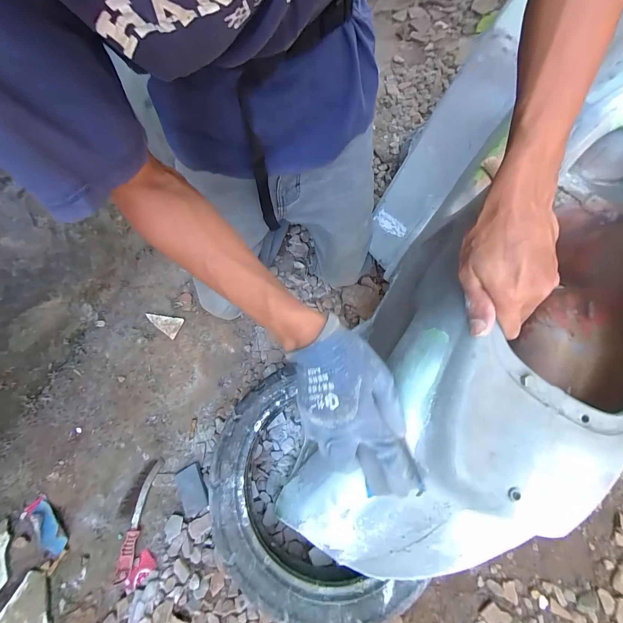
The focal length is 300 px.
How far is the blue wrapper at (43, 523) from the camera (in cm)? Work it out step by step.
Endpoints: (29, 504), (62, 553)
Actual size ≈ 12.4 cm
Apparent size = sqrt((62 - 29)^2 + (553 - 504)^2) = 59 px
Depth = focal length * actual size / apparent size = 300 * 12.4 / 59 = 63.1 cm
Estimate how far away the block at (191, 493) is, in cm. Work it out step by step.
Endpoints: (185, 467), (199, 515)
Actual size ≈ 11.1 cm
Apparent size = sqrt((199 - 185)^2 + (515 - 467)^2) = 50 px
Depth = focal length * actual size / apparent size = 300 * 11.1 / 50 = 66.6 cm
